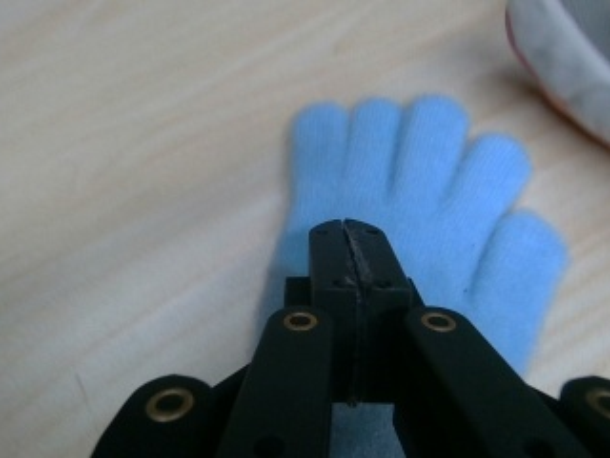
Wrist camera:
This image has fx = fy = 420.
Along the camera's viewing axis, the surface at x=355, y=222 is 0.103 meters out.
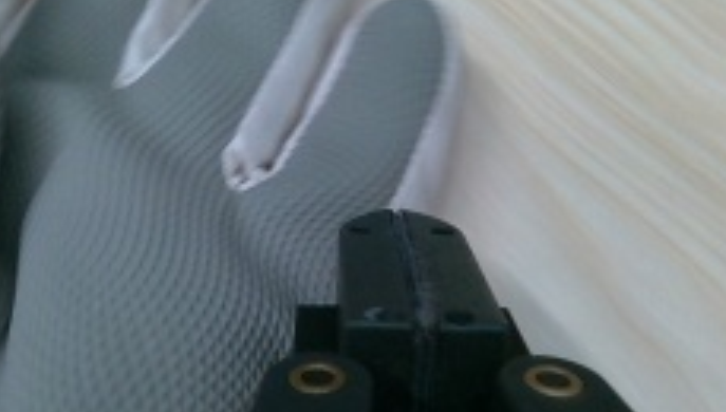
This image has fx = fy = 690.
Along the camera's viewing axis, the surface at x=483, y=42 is 0.151 meters out.
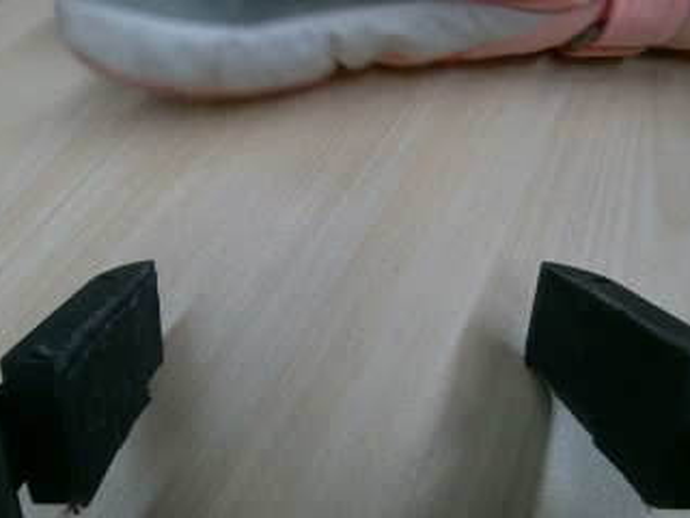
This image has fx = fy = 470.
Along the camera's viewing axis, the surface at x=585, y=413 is 0.079 meters out.
